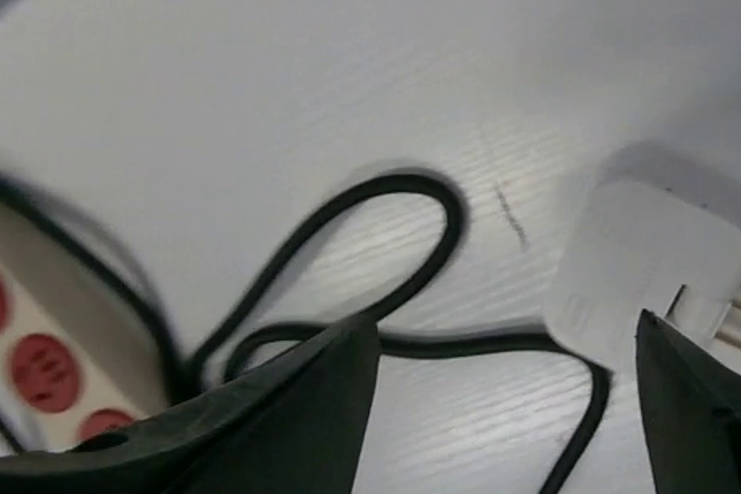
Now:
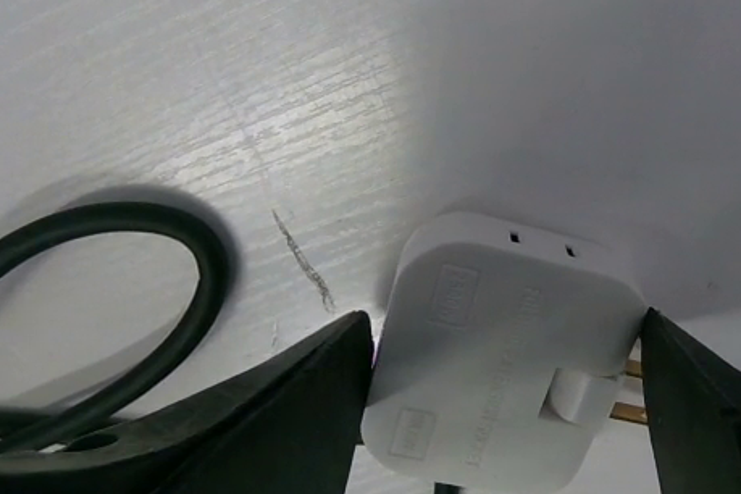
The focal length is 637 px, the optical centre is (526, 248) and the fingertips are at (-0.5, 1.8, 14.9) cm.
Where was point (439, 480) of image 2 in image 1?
[595, 360]
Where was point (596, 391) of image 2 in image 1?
[708, 311]
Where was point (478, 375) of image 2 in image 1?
[626, 282]
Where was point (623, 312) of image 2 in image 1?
[736, 253]
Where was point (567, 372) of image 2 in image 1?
[689, 289]
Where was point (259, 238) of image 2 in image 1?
[483, 199]
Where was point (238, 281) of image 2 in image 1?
[468, 228]
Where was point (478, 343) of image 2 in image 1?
[628, 258]
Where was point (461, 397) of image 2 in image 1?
[613, 294]
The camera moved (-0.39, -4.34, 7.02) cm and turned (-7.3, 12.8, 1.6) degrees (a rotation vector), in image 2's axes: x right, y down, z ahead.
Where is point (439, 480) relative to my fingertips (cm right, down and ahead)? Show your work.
Match in image 1: (595, 360)
Lens distortion: small
Without the rotation = (595, 360) rotated by (7.3, -12.8, -1.6) degrees = (454, 277)
Disparity in y = 277 - 480 = -203 px
Pixels from centre = 277 - 248 = 29 px
Depth = (focal length * move down - pixels from centre * move ahead) / disparity = (637 * (-4.34) - 29 * 7.02) / (-203) = (-2764.58 - 203.58) / (-203) = -2968.16 / (-203) = 14.6 cm
Right of the camera = (x - centre x) * depth / focal length = (439 - 526) * 14.6 / 637 = -2.0 cm
Down from the camera = (y - centre y) * depth / focal length = (480 - 248) * 14.6 / 637 = 5.3 cm
From the fingertips = (right, down, depth) - fingertips = (-2.0, 5.3, 14.6) - (-0.5, 1.8, 14.9) = (-1.5, 3.5, -0.3) cm
Between the fingers? no
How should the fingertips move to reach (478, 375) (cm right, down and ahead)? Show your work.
Match in image 1: (626, 282)
Lens distortion: small
Without the rotation = (626, 282) rotated by (7.3, -12.8, -1.6) degrees = (482, 200)
Disparity in y = 200 - 375 = -175 px
Pixels from centre = 200 - 248 = -48 px
Depth = (focal length * move down - pixels from centre * move ahead) / disparity = (637 * (-4.34) - (-48) * 7.02) / (-175) = (-2764.58 - (-336.96)) / (-175) = -2427.62 / (-175) = 13.9 cm
Right of the camera = (x - centre x) * depth / focal length = (478 - 526) * 13.9 / 637 = -1.0 cm
Down from the camera = (y - centre y) * depth / focal length = (375 - 248) * 13.9 / 637 = 2.8 cm
From the fingertips = (right, down, depth) - fingertips = (-1.0, 2.8, 13.9) - (-0.5, 1.8, 14.9) = (-0.5, 1.0, -1.0) cm
Between the fingers? yes
